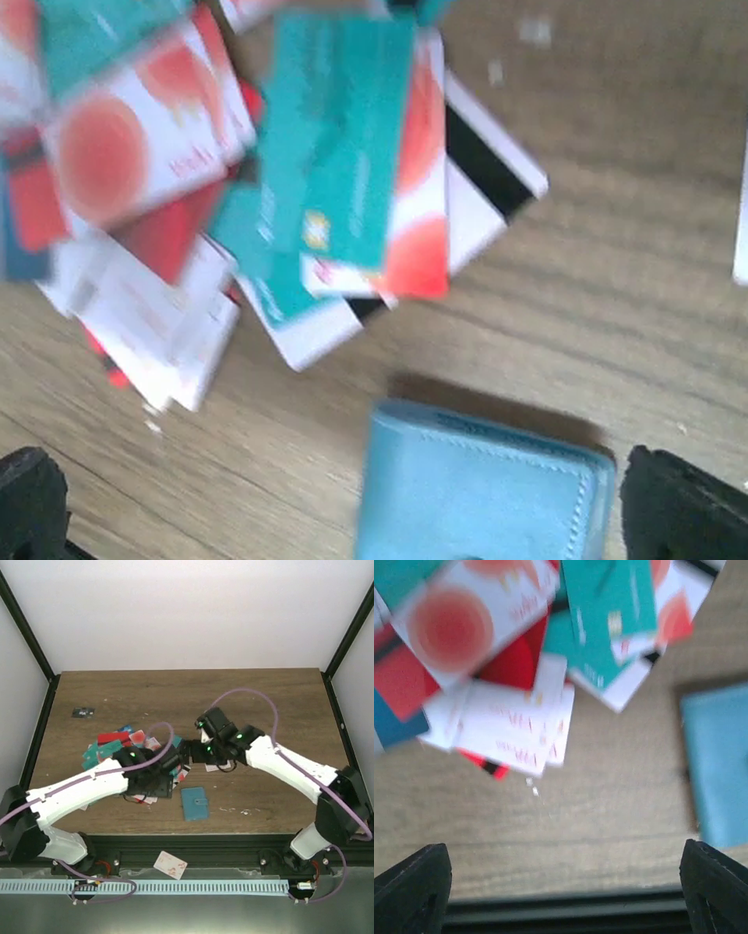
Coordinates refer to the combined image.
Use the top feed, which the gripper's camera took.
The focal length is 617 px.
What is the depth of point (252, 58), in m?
0.226
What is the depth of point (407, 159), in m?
0.202
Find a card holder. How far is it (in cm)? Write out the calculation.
Location: (479, 534)
Opposite edges: (358, 519), (603, 543)
Size in the image = sqrt((603 - 358)^2 + (543 - 519)^2) = 246 px
Physical size ≈ 7.7 cm
Depth = focal length * physical size / size in the image = 617 * 7.7 / 246 = 19.3 cm
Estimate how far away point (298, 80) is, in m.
0.216
